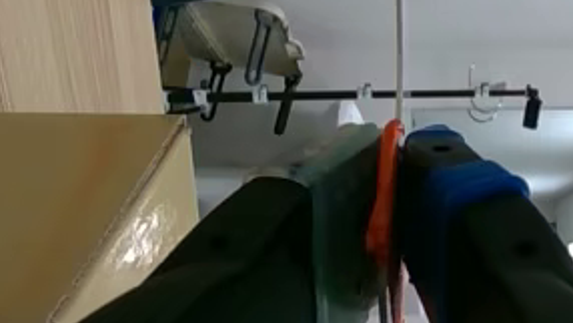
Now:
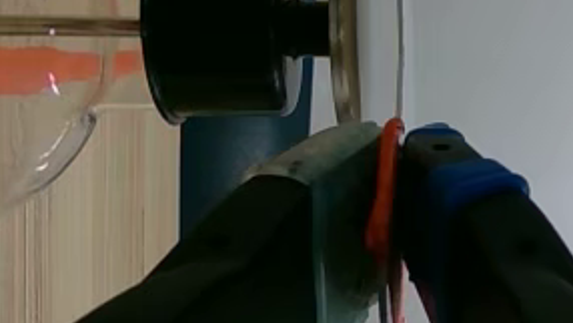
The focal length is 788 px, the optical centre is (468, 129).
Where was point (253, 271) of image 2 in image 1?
on the gripper
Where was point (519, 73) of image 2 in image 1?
out of view
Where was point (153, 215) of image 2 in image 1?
out of view
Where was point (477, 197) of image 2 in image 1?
on the gripper
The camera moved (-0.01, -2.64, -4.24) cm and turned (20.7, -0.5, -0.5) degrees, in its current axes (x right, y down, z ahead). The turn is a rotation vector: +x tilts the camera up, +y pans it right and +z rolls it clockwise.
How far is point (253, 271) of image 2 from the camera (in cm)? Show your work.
Same point in image 1: it moves with the camera, so can't triangulate
Estimated depth ~ 8.5 cm
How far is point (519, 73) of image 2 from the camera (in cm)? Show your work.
Same point in image 1: out of view, so can't triangulate
Estimated depth ~ 146.4 cm
